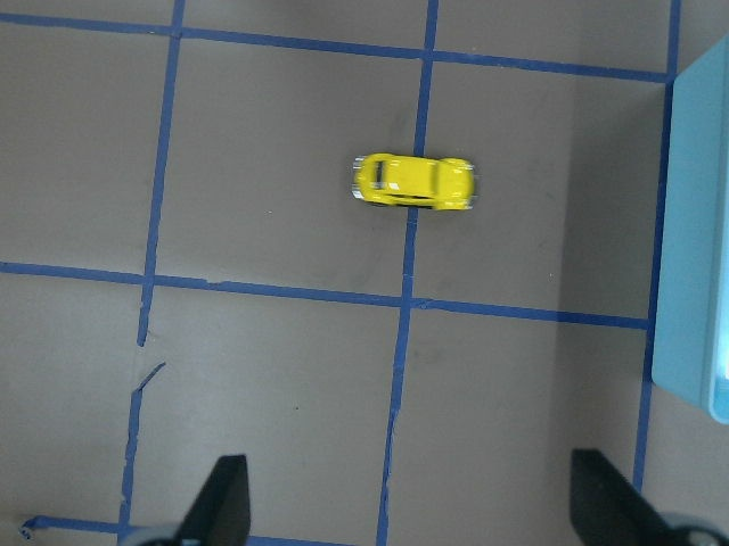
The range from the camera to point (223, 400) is 19.8 inches.
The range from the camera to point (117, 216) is 19.8 inches.
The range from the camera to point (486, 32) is 20.1 inches.
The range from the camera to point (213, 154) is 19.9 inches.
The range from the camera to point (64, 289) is 19.7 inches.
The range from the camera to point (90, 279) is 19.7 inches.
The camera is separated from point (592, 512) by 5.2 inches.
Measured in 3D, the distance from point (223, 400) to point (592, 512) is 16.7 inches.
